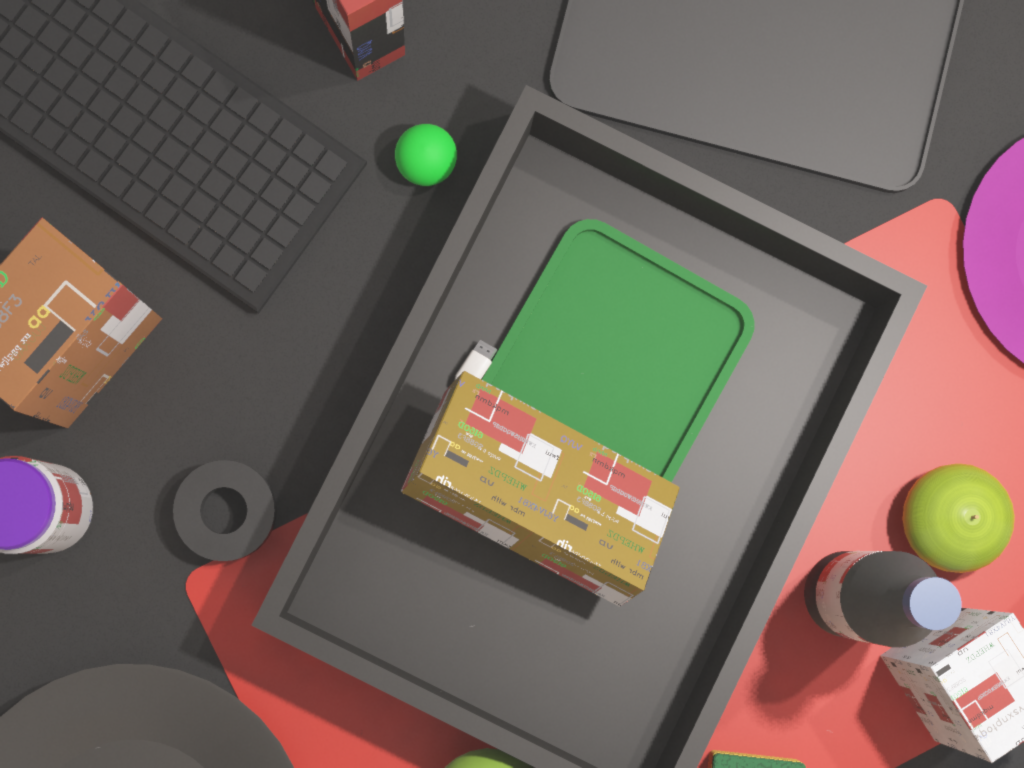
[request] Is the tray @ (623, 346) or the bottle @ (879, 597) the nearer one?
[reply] bottle
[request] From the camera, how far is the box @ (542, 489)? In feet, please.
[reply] 4
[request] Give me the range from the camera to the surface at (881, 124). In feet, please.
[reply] 4
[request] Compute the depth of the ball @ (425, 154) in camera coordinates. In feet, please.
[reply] 4
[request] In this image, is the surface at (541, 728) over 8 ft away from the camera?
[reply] no
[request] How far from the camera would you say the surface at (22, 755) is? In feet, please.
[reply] 4
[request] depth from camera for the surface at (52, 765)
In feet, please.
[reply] 4
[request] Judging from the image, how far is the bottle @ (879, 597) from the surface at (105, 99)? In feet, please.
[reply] 2
